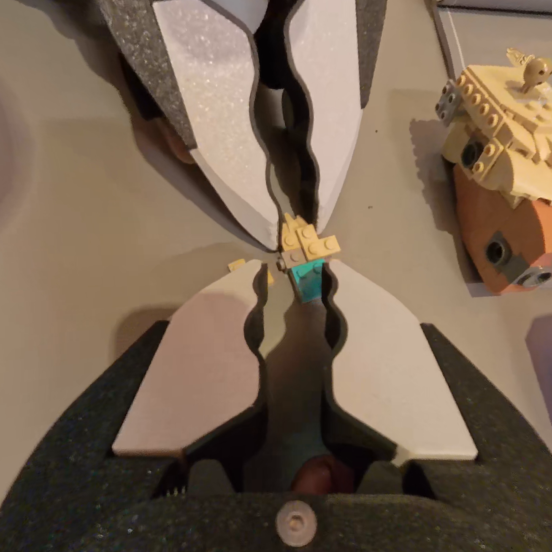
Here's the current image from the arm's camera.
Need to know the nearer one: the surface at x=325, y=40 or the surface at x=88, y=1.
the surface at x=325, y=40

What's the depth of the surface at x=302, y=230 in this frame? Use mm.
approximately 157 mm

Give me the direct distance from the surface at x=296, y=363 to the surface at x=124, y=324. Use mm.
approximately 76 mm

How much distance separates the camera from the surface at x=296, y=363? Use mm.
approximately 149 mm

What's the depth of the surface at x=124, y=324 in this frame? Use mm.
approximately 149 mm

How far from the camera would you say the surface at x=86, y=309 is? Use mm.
approximately 150 mm

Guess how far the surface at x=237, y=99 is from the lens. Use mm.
approximately 121 mm

